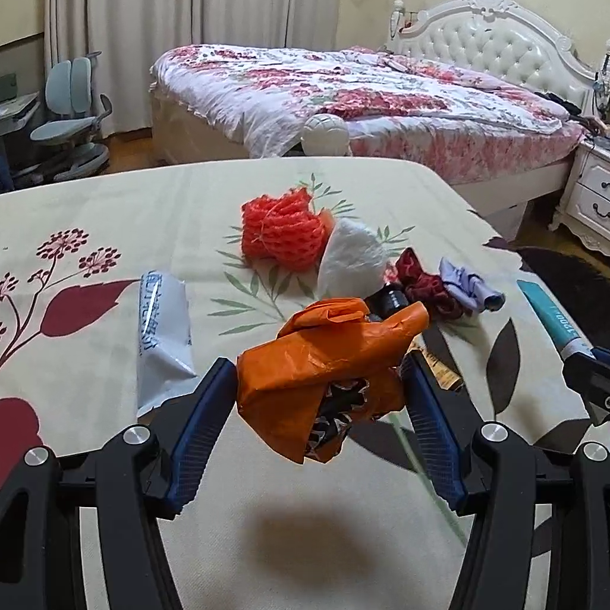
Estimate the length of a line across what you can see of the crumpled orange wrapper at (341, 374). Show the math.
True span ≈ 4.2 cm
Edges: (297, 312), (373, 419)
Apparent span = √((373 − 297)² + (419 − 312)²) = 131 px
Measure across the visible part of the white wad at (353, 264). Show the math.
True span ≈ 4.0 cm
Edges: (323, 254), (384, 275)
Apparent span = √((384 − 323)² + (275 − 254)²) = 65 px
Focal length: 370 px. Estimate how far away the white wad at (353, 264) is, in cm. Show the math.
Depth = focal length × true span / apparent span = 370 × 4.0 / 65 = 22.8 cm
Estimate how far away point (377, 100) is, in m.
0.811
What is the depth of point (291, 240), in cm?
25.0
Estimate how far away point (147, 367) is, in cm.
17.3
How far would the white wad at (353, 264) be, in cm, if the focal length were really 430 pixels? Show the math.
Depth = focal length × true span / apparent span = 430 × 4.0 / 65 = 26.5 cm
